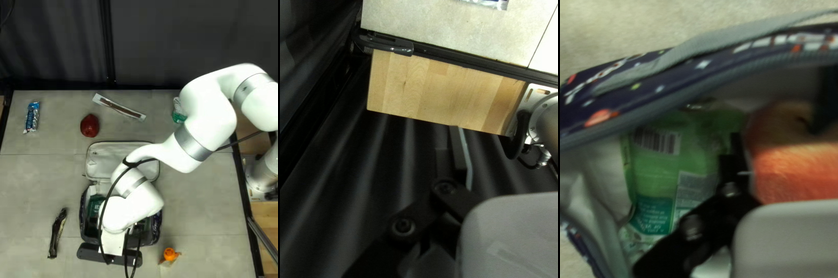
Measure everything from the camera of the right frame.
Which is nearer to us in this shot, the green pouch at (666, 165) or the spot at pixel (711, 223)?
spot at pixel (711, 223)
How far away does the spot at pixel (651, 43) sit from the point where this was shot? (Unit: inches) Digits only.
6.3
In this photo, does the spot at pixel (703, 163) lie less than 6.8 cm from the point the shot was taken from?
no
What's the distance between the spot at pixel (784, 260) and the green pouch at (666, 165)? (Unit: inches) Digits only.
4.1
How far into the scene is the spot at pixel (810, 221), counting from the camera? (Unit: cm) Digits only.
7.7
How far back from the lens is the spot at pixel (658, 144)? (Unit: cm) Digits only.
15.9
